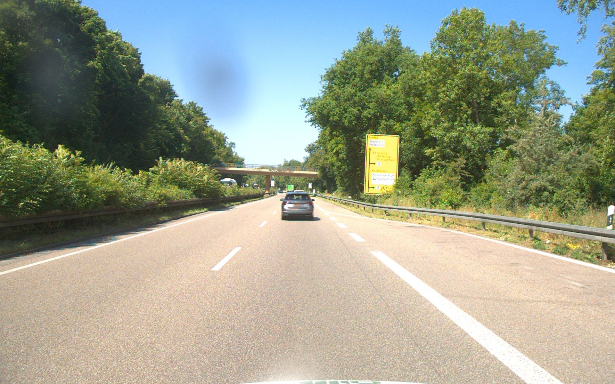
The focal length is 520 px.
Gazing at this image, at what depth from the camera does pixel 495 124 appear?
3995cm

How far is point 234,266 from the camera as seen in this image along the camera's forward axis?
10.5 meters

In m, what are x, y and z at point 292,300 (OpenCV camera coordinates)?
(-0.28, 1.49, 7.18)

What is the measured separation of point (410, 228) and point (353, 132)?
32053 millimetres

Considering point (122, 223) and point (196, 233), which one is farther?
point (122, 223)

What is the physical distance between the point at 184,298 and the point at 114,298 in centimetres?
98

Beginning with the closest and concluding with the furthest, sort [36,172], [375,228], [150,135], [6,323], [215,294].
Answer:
[6,323]
[215,294]
[36,172]
[375,228]
[150,135]

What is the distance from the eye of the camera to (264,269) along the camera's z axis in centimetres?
1000

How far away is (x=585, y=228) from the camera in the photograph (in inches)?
527

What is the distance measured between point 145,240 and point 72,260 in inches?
172

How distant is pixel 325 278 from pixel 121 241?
26.6 feet

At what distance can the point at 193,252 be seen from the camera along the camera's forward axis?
1245 cm

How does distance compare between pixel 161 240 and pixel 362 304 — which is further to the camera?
pixel 161 240

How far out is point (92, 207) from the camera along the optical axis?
16.0m

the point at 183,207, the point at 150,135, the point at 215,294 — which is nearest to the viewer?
the point at 215,294

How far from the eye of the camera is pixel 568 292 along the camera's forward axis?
814cm

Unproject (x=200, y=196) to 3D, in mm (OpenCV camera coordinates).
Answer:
(-7877, 526, 36486)

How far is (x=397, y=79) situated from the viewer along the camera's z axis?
52299 millimetres

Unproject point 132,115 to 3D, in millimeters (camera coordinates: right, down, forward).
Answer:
(-25830, -10057, 74252)

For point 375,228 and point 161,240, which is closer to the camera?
point 161,240

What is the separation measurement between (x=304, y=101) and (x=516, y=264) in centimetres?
4450

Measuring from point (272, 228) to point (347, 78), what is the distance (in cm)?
3347

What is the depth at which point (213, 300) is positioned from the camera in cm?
717
